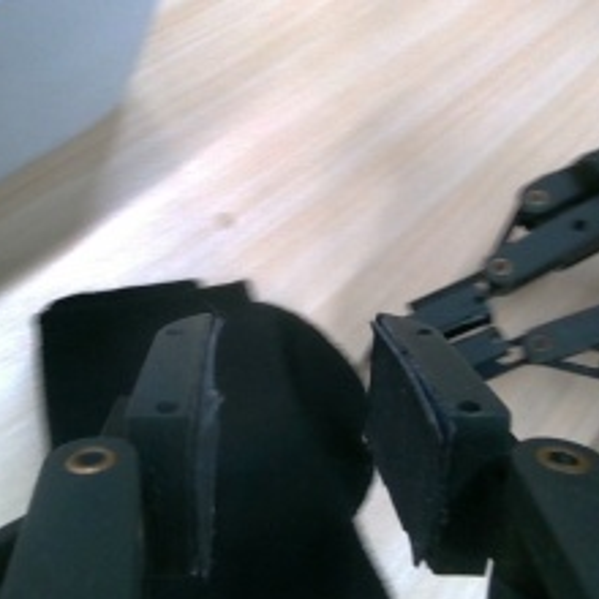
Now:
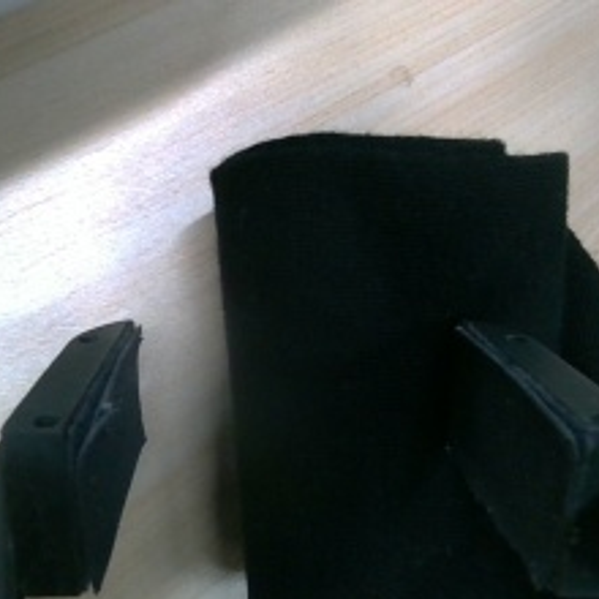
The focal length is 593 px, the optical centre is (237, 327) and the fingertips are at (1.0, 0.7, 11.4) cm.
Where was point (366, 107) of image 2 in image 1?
[197, 248]
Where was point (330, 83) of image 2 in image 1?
[169, 234]
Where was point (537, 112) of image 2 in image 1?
[335, 231]
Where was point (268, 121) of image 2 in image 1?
[122, 269]
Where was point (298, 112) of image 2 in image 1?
[145, 259]
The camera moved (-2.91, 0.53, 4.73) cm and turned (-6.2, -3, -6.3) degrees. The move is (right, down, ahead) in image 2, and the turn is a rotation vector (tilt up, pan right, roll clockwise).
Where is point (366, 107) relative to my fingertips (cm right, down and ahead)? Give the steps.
Match in image 1: (197, 248)
Lens distortion: small
With the camera's turn undone = (197, 248) rotated by (6.2, 3, 6.3) degrees = (240, 179)
Disparity in x = 240 - 366 = -126 px
Pixels from centre = 240 - 237 = 3 px
Depth = (focal length * move right - pixels from centre * move ahead) / disparity = (593 * (-2.91) - 3 * 4.73) / (-126) = (-1725.63 - 14.19) / (-126) = -1739.82 / (-126) = 13.8 cm
Right of the camera = (x - centre x) * depth / focal length = (366 - 237) * 13.8 / 593 = 3.0 cm
Down from the camera = (y - centre y) * depth / focal length = (107 - 327) * 13.8 / 593 = -5.1 cm
Offset = (right, down, depth) - fingertips = (3.0, -5.1, 13.8) - (1.0, 0.7, 11.4) = (2.0, -5.8, 2.4) cm
Would the fingertips close on that exact spot? no
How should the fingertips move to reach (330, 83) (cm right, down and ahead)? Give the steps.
Match in image 1: (169, 234)
Lens distortion: small
With the camera's turn undone = (169, 234) rotated by (6.2, 3, 6.3) degrees = (213, 162)
Disparity in x = 213 - 330 = -117 px
Pixels from centre = 213 - 237 = -24 px
Depth = (focal length * move right - pixels from centre * move ahead) / disparity = (593 * (-2.91) - (-24) * 4.73) / (-117) = (-1725.63 - (-113.52)) / (-117) = -1612.11 / (-117) = 13.8 cm
Right of the camera = (x - centre x) * depth / focal length = (330 - 237) * 13.8 / 593 = 2.2 cm
Down from the camera = (y - centre y) * depth / focal length = (83 - 327) * 13.8 / 593 = -5.7 cm
Offset = (right, down, depth) - fingertips = (2.2, -5.7, 13.8) - (1.0, 0.7, 11.4) = (1.2, -6.4, 2.4) cm
Would the fingertips close on that exact spot? no
